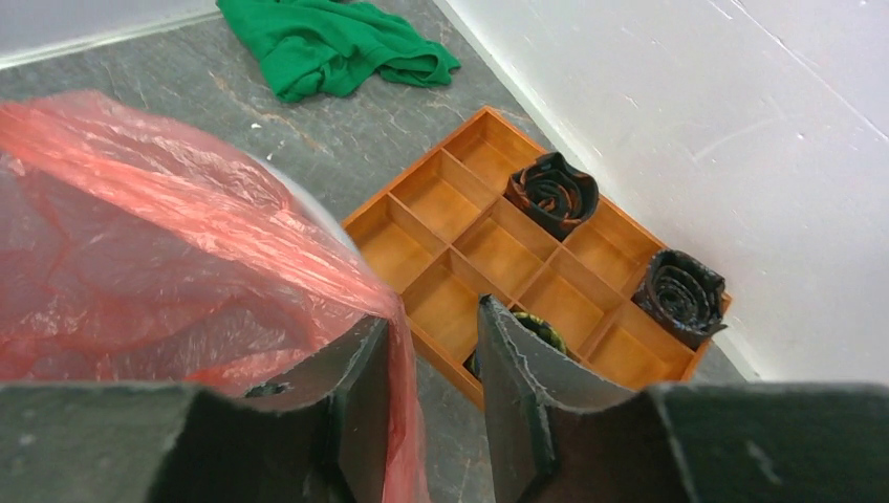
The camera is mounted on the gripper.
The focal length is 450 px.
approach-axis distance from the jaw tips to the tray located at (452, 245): 0.207 meters
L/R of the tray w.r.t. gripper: Right
